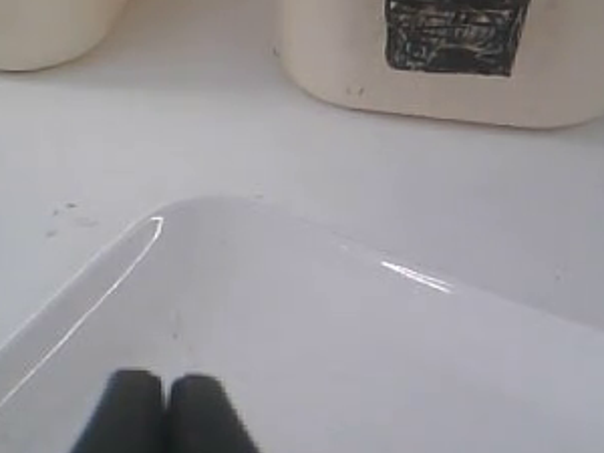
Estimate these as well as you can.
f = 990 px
What's the distance to point column 361, row 228 from the camera position in inches? Answer: 16.3 inches
Give me the range from the camera to point column 373, row 290. I need it in inches. Answer: 15.1 inches
Could you estimate how much farther point column 373, row 51 is from the camera than point column 558, row 421 in inches? Answer: 4.6 inches
What distance separates point column 558, row 421 from point column 447, row 401 in inches? Answer: 1.3 inches
Compute the depth of point column 83, row 333 in camera coordinates. I need it in inches. Answer: 14.3 inches
